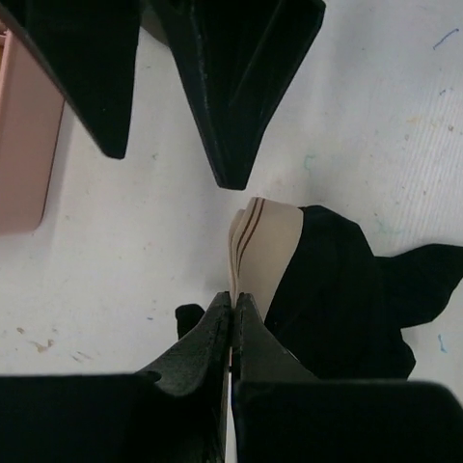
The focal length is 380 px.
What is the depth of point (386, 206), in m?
0.33
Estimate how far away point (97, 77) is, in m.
0.19
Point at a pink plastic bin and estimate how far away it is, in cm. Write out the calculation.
Pixel: (27, 108)
Endpoints: (3, 35), (3, 234)
Span in pixels = 234 - 35 = 199 px
Actual span ≈ 17.5 cm
Distance = focal length * actual span / span in pixels = 380 * 17.5 / 199 = 33.4 cm
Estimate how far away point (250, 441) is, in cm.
3.1
